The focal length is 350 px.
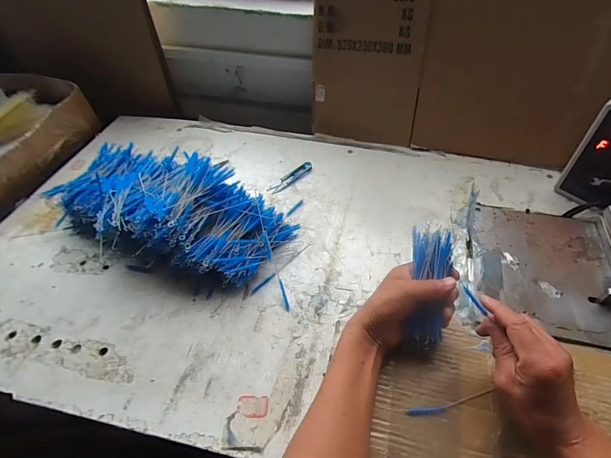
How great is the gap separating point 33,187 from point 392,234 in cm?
74.0

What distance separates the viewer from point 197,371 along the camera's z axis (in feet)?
1.481

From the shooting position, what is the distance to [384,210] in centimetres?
61.7

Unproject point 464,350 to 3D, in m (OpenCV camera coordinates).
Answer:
(0.209, 0.160, 0.439)

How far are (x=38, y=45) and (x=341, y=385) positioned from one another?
4.211 ft

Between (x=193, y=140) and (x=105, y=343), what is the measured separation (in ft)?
1.508

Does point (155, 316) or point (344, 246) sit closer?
point (155, 316)

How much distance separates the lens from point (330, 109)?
76.6 centimetres

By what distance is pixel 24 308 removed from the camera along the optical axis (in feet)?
1.762

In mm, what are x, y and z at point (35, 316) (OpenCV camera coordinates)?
(-381, 124, 525)

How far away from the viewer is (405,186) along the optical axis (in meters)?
0.655

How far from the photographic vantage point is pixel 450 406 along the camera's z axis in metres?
0.398

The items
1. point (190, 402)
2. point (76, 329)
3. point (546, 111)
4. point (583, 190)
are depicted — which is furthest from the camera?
point (546, 111)

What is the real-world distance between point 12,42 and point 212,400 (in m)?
1.166

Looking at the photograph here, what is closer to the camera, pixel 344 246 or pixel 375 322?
pixel 375 322

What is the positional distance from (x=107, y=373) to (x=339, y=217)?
0.402m

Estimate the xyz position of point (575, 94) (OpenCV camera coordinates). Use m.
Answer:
(0.506, -0.252, 0.611)

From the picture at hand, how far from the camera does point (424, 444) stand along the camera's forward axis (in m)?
0.377

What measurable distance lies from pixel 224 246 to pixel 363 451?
31.2 centimetres

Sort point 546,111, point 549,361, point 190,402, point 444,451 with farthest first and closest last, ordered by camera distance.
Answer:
point 546,111, point 190,402, point 444,451, point 549,361

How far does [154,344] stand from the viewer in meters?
0.480

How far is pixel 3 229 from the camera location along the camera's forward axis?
0.680 m

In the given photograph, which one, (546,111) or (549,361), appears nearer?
(549,361)
